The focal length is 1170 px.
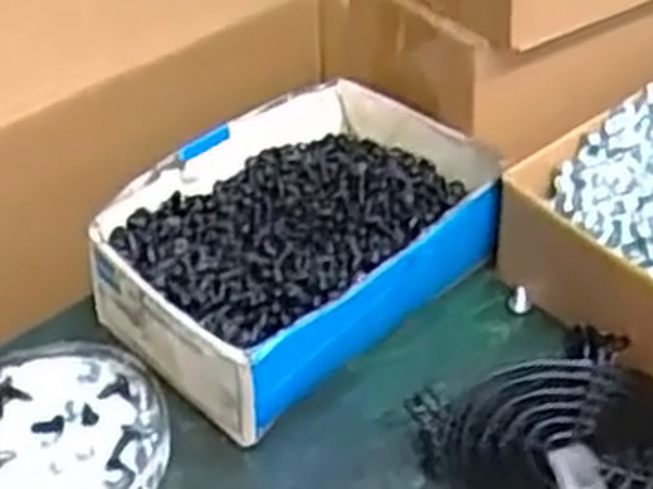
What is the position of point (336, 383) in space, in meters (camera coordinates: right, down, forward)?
(0.004, 0.056, 0.475)

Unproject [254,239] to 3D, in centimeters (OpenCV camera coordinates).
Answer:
(-3.2, -0.3, 52.3)

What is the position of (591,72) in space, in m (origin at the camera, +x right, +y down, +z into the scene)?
(0.123, -0.080, 0.542)

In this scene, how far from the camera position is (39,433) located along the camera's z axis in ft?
1.485

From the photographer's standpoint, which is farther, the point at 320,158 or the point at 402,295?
the point at 320,158

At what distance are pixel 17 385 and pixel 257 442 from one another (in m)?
0.099

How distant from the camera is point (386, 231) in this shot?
1.689 ft

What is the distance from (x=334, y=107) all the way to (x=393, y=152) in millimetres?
40

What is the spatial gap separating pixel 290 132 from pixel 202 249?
3.41 inches

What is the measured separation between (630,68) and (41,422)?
31.3 cm

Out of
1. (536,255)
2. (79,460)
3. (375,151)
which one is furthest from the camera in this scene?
(375,151)

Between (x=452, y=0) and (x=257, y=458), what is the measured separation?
0.210 meters

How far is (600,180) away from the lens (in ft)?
1.605

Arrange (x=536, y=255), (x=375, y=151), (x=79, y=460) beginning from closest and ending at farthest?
(x=79, y=460) → (x=536, y=255) → (x=375, y=151)

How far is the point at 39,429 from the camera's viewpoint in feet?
1.487

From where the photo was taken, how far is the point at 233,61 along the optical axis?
915 millimetres

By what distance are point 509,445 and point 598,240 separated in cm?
8.9

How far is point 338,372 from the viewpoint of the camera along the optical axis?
0.481 meters

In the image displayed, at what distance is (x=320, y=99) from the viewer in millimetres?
555

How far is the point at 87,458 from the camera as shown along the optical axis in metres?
0.445

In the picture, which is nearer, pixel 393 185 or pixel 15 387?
pixel 15 387

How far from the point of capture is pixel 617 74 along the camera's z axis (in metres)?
0.554

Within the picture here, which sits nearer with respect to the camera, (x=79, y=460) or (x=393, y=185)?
(x=79, y=460)
